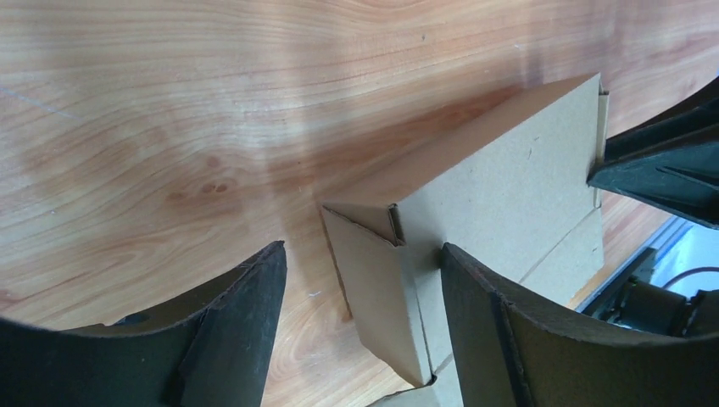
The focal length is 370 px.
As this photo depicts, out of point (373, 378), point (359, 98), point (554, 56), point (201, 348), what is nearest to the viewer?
point (201, 348)

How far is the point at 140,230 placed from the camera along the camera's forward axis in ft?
0.44

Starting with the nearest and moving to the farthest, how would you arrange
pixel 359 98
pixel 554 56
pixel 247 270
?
pixel 247 270
pixel 359 98
pixel 554 56

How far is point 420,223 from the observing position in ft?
0.45

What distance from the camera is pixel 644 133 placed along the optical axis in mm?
230

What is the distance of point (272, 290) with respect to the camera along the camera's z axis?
0.414 ft

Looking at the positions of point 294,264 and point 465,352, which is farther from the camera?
point 294,264

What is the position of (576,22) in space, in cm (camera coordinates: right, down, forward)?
(15.6, -13.7, 27.0)

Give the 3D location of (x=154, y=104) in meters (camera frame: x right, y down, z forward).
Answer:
(-0.074, -0.036, 0.127)

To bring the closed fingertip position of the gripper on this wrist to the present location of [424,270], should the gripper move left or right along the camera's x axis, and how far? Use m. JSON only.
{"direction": "right", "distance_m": 0.024}

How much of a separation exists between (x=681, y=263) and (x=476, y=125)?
71.0cm

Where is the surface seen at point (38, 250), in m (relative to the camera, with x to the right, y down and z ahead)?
(-0.107, 0.014, 0.118)

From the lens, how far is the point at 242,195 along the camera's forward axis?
0.507 ft

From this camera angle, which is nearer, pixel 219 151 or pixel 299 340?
pixel 219 151

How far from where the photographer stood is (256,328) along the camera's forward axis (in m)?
0.11

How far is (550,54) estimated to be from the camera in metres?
0.26

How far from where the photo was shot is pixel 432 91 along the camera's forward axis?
203 millimetres

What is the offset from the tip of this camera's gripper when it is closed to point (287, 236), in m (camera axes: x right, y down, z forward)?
(-0.036, -0.004, 0.023)

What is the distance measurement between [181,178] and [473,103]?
17.0 centimetres

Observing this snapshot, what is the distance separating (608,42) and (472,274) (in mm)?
308

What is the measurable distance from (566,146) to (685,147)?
0.226ft

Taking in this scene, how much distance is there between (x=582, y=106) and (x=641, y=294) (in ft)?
1.23

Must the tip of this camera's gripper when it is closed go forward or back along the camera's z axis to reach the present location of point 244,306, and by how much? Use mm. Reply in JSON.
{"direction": "back", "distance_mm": 53}

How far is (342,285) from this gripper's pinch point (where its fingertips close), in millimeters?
58

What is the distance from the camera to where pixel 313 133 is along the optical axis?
0.17 m

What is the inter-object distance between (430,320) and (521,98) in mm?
156

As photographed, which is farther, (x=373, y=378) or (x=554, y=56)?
(x=554, y=56)
